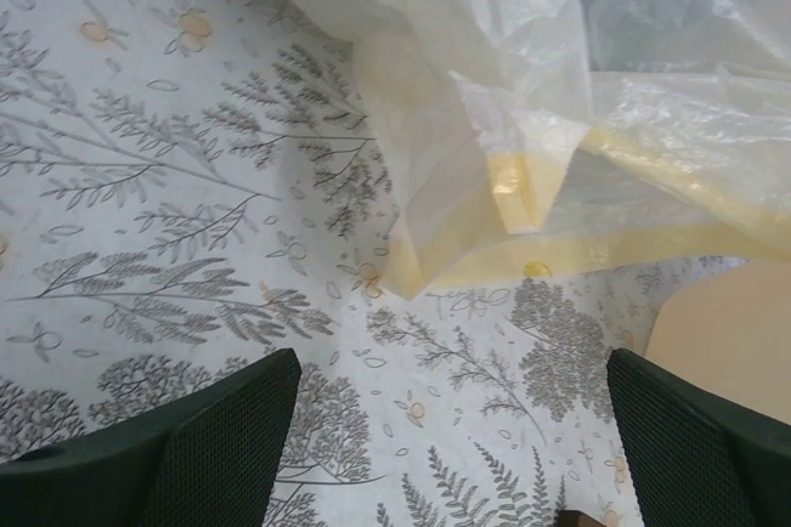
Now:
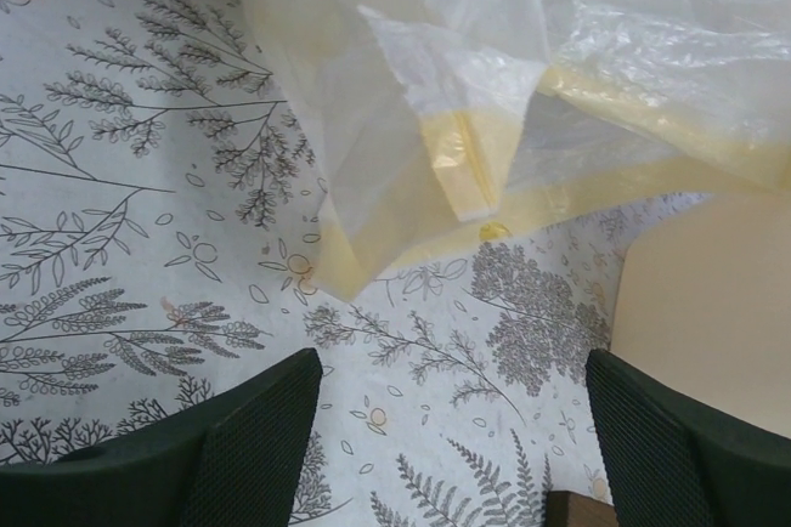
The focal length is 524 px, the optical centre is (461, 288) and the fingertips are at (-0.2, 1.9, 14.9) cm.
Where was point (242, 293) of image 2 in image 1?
[321, 287]
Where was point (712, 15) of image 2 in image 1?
[744, 100]
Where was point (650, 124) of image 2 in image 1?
[684, 187]
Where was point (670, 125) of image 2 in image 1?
[702, 190]
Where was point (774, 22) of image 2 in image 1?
out of view
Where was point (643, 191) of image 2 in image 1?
[679, 250]
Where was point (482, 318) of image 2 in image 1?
[518, 344]
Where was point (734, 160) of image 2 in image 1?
[762, 228]
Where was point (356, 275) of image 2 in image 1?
[417, 280]
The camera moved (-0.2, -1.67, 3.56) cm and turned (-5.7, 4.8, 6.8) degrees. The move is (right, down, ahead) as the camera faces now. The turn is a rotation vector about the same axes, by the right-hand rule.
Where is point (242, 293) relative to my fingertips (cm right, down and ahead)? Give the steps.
In image 1: (321, 287)
Lens distortion: small
With the camera's turn undone = (321, 287) rotated by (5.7, -4.8, -6.8) degrees = (270, 254)
Disparity in y = 254 − 293 = -39 px
Pixels from centre = 254 − 288 = -34 px
Depth = (focal length × move down − pixels from centre × move ahead) ÷ disparity = (524 × (-1.67) − (-34) × 3.56) ÷ (-39) = (-875.08 − (-121.04)) ÷ (-39) = -754.04 ÷ (-39) = 19.3 cm
Right of the camera = (x − centre x) × depth ÷ focal length = (242 − 461) × 19.3 ÷ 524 = -8.1 cm
Down from the camera = (y − centre y) × depth ÷ focal length = (293 − 288) × 19.3 ÷ 524 = 0.2 cm
From the fingertips = (right, down, depth) − fingertips = (-8.1, 0.2, 19.3) − (-0.2, 1.9, 14.9) = (-7.9, -1.7, 4.4) cm
If I closed now, would that point be between the fingertips? no
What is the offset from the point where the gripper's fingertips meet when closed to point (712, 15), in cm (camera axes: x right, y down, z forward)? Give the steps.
In image 1: (744, 100)
Lens distortion: small
With the camera's turn undone = (744, 100) rotated by (5.7, -4.8, -6.8) degrees = (674, 17)
Disparity in x = 674 − 712 = -38 px
Pixels from centre = 674 − 461 = 213 px
Depth = (focal length × move right − pixels from centre × move ahead) ÷ disparity = (524 × (-0.2) − 213 × 3.56) ÷ (-38) = (-104.8 − 758.28) ÷ (-38) = -863.08 ÷ (-38) = 22.7 cm
Right of the camera ≈ 11.0 cm
Down from the camera ≈ -12.0 cm
From the fingertips = (right, down, depth) − fingertips = (11.0, -12.0, 22.7) − (-0.2, 1.9, 14.9) = (11.2, -13.9, 7.8) cm
If I closed now, would that point be between the fingertips? no
